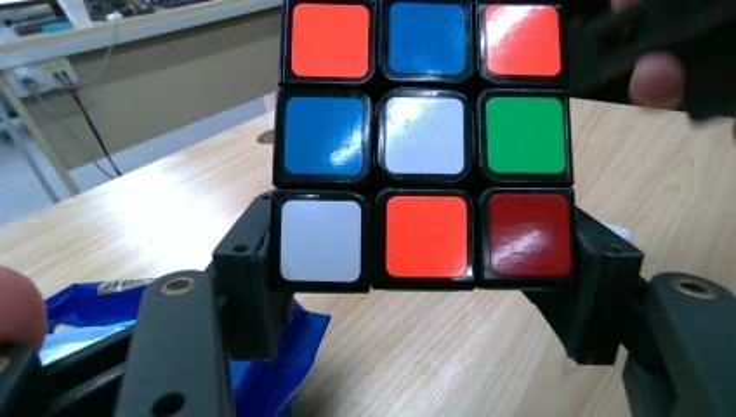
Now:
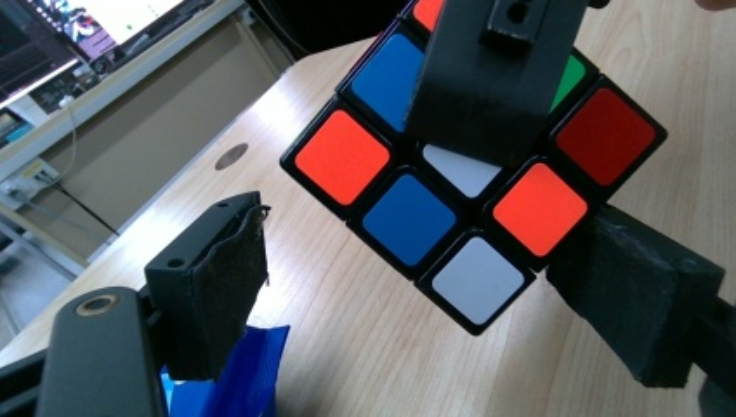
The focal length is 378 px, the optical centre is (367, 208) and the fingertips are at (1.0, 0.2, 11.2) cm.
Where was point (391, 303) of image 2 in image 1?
[417, 329]
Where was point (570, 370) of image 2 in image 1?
out of view
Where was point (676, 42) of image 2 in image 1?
[720, 197]
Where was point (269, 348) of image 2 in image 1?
[308, 330]
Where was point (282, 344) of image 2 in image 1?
[321, 331]
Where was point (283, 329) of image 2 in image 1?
[324, 317]
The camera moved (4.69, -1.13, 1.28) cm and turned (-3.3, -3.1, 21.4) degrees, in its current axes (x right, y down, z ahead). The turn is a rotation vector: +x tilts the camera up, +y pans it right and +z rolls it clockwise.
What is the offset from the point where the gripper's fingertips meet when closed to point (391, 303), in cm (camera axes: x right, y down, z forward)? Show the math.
Match in image 1: (417, 329)
Lens distortion: small
Corrected for the turn = (417, 329) rotated by (3.3, 3.1, -21.4) degrees = (473, 277)
Parallax in x = 473 − 391 = 82 px
Pixels from centre = 473 − 367 = 106 px
Depth = (focal length × move right − pixels from centre × move ahead) / parallax = (378 × 4.69 − 106 × 1.28) / 82 = (1772.82 − 135.68) / 82 = 1637.14 / 82 = 20.0 cm
Right of the camera = (x − centre x) × depth / focal length = (391 − 367) × 20.0 / 378 = 1.3 cm
Down from the camera = (y − centre y) × depth / focal length = (303 − 208) × 20.0 / 378 = 5.0 cm
From the fingertips = (right, down, depth) − fingertips = (1.3, 5.0, 20.0) − (1.0, 0.2, 11.2) = (0.3, 4.8, 8.8) cm
Between the fingers? no
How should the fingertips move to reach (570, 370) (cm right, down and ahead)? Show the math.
Match in image 1: out of view, so can't triangulate
Depth ≈ 14.0 cm
Right of the camera = (x − centre x) × depth / focal length = (570 − 367) × 14.0 / 378 = 7.5 cm
Down from the camera = (y − centre y) × depth / focal length = (370 − 208) × 14.0 / 378 = 6.0 cm
From the fingertips = (right, down, depth) − fingertips = (7.5, 6.0, 14.0) − (1.0, 0.2, 11.2) = (6.5, 5.8, 2.8) cm
Between the fingers? no
